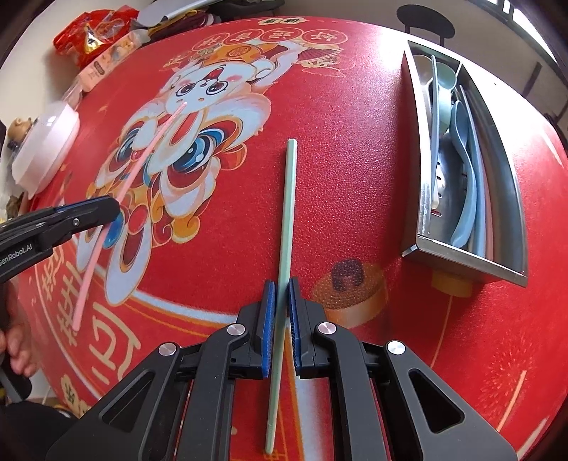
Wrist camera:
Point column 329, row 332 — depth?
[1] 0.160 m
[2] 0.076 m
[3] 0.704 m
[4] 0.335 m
2
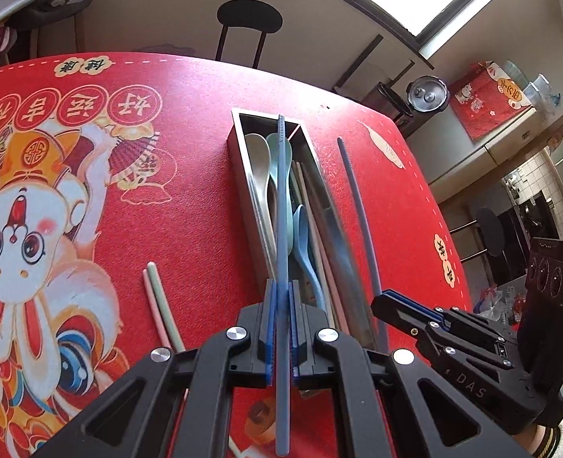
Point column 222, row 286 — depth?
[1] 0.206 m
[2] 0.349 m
1
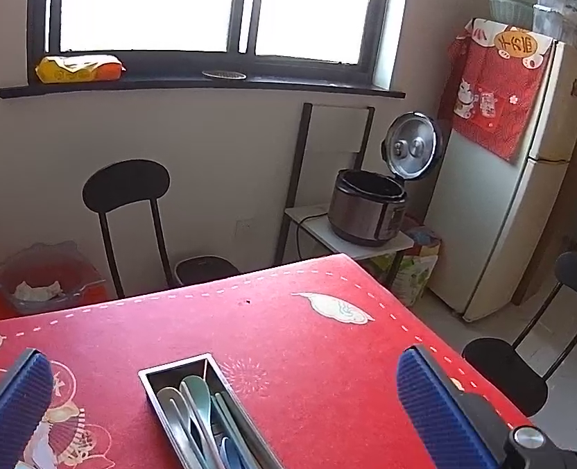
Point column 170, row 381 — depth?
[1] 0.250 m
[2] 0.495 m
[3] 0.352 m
2
